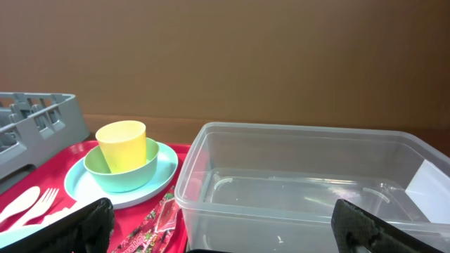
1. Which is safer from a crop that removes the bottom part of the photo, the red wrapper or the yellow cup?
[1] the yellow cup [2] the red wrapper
1
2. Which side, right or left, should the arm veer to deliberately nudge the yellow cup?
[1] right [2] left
2
